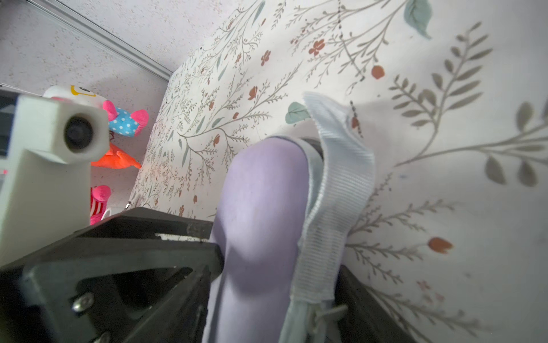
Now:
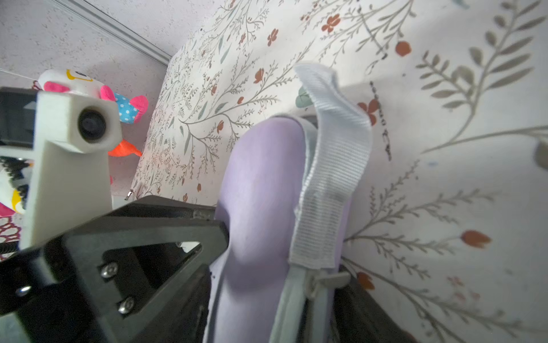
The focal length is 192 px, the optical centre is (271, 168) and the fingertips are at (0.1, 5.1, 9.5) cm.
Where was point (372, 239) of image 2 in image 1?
[352, 247]
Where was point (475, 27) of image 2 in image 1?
[436, 56]
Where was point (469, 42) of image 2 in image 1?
[431, 68]
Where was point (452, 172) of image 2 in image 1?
[420, 184]
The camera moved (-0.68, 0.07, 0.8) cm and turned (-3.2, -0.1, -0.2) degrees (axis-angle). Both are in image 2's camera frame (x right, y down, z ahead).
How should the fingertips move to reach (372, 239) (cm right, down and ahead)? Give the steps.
Same point in image 1: (352, 247)
Lens distortion: small
Corrected for the turn = (352, 247) rotated by (3.2, 0.1, 0.2) degrees = (350, 235)
Parallax in x = 350 − 372 = -22 px
Pixels from centre = 350 − 271 = 79 px
Depth = (focal length × move right − pixels from centre × move ahead) ÷ parallax = (192 × (-0.68) − 79 × 0.8) ÷ (-22) = (-130.56 − 63.2) ÷ (-22) = -193.76 ÷ (-22) = 8.8 cm
Right of the camera ≈ 4.6 cm
Down from the camera ≈ 3.1 cm
Offset = (right, down, depth) − fingertips = (4.6, 3.1, 8.8) − (0.1, 5.1, 9.5) = (4.5, -2.0, -0.7) cm
Between the fingers? no
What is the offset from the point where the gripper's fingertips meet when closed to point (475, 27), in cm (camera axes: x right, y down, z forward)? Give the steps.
Same point in image 1: (436, 56)
Lens distortion: small
Corrected for the turn = (436, 56) rotated by (3.2, 0.1, 0.2) degrees = (443, 42)
Parallax in x = 443 − 475 = -32 px
Pixels from centre = 443 − 271 = 172 px
Depth = (focal length × move right − pixels from centre × move ahead) ÷ parallax = (192 × (-0.68) − 172 × 0.8) ÷ (-32) = (-130.56 − 137.6) ÷ (-32) = -268.16 ÷ (-32) = 8.4 cm
Right of the camera ≈ 9.0 cm
Down from the camera ≈ -5.8 cm
Offset = (right, down, depth) − fingertips = (9.0, -5.8, 8.4) − (0.1, 5.1, 9.5) = (8.9, -10.9, -1.1) cm
Between the fingers? no
